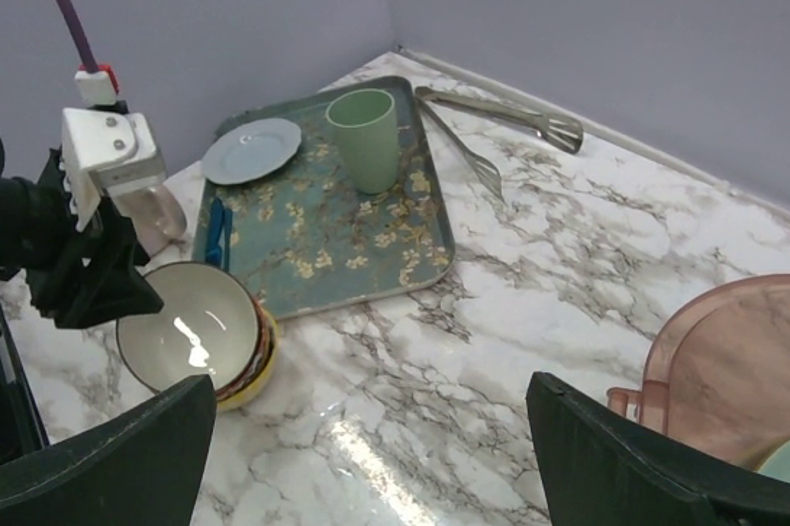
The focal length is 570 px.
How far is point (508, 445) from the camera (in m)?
0.470
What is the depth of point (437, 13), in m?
0.868
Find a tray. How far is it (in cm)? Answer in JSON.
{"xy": [319, 244], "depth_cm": 66.8}
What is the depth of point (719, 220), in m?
0.580
